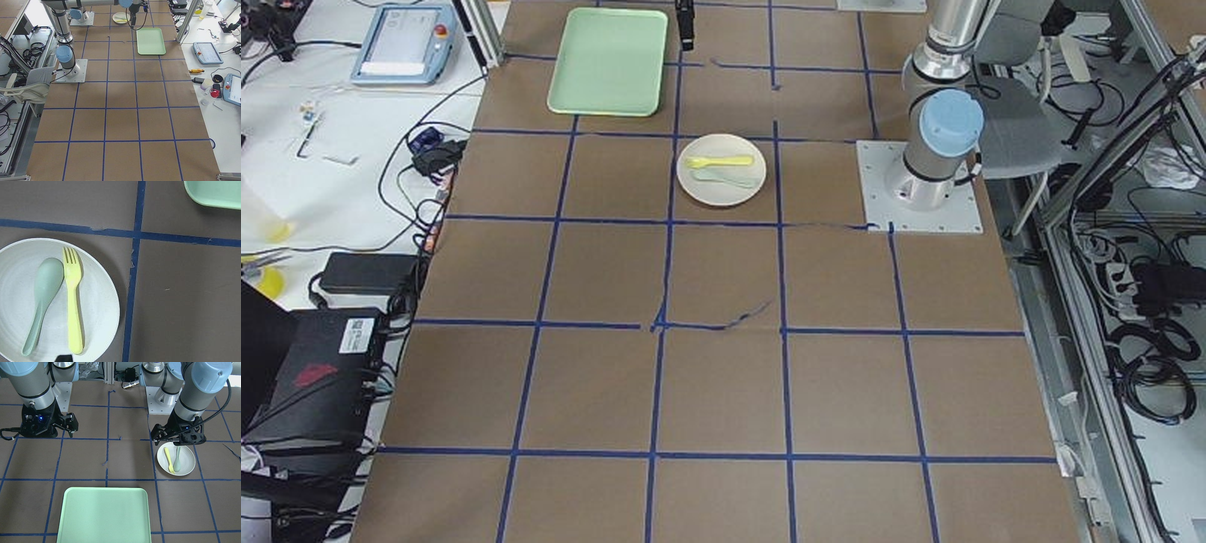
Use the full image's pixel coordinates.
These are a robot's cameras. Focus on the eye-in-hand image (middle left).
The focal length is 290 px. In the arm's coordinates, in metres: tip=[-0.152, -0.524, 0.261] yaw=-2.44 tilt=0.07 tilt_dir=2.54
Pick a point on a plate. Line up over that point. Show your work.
Plate: pixel (3, 303)
Spot straight below the gripper: (148, 266)
Error right in the picture ≈ -0.207 m
Error up in the picture ≈ -0.047 m
Picture right, in the arm's axes = (cos(yaw), sin(yaw)) = (cos(-2.44), sin(-2.44)) = (-0.764, -0.645)
Picture up, in the arm's axes = (-sin(yaw), cos(yaw)) = (0.645, -0.764)
Move = error right × picture right + error up × picture up = -0.207 × (-0.764, -0.645) + (-0.047) × (0.645, -0.764) = (0.128, 0.169) m
Goal = tip + move = (-0.152, -0.524) + (0.128, 0.169) = (-0.024, -0.355) m
Length of the move = √(0.128² + 0.169²) = 0.212 m
Lined up before the move (within 0.02 m)? 0.212 ≥ 0.02, so no
